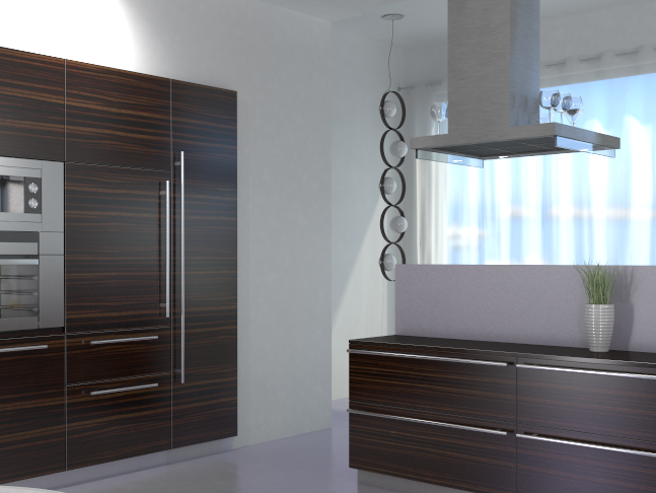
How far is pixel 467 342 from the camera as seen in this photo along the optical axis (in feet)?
17.1

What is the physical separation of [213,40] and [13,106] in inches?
66.6

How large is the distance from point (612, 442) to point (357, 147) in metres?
4.97

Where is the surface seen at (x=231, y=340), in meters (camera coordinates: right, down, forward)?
(-0.67, 0.65, 6.18)

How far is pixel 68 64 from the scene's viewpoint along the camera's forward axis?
519cm

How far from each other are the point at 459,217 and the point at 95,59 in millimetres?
4459

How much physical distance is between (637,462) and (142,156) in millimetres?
3330

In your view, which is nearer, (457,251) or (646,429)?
(646,429)

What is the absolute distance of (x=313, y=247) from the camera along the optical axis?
22.8ft

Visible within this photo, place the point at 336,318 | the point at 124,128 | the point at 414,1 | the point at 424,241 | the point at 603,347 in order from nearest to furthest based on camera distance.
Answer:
the point at 603,347 < the point at 124,128 < the point at 414,1 < the point at 336,318 < the point at 424,241

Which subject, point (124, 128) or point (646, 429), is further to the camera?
point (124, 128)

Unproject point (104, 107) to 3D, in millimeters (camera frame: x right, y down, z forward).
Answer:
(-1346, -841, 5388)

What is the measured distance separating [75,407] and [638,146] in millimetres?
5145

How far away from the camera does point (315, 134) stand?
698 cm

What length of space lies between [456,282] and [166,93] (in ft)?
7.20

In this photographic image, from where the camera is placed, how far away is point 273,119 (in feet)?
21.7

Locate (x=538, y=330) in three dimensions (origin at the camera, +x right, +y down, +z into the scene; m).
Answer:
(1.18, 0.47, 5.09)

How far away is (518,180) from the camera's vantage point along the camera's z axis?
845 cm

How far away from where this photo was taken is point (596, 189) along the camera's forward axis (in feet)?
26.2

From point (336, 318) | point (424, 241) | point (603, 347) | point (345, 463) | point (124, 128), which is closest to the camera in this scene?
point (603, 347)

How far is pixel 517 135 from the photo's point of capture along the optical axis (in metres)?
5.26

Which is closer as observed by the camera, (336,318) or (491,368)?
(491,368)

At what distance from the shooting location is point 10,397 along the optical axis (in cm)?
488
